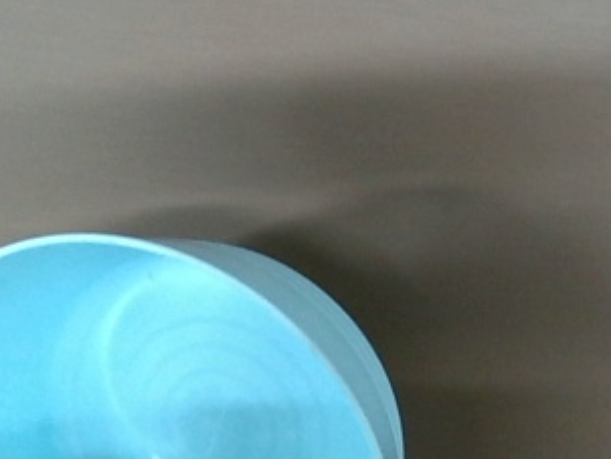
### Estimate the distance between the camera and the blue bowl at column 98, row 431. Measure in mm. No need to be exact.
about 212 mm

### Looking at this photo, what's the depth of the surface at column 243, row 377? Measure in mm. No need to be exact.
about 202 mm

### What distance separates the surface at column 454, row 364 from the camera? Measure in mm. No need to be exact.
about 198 mm

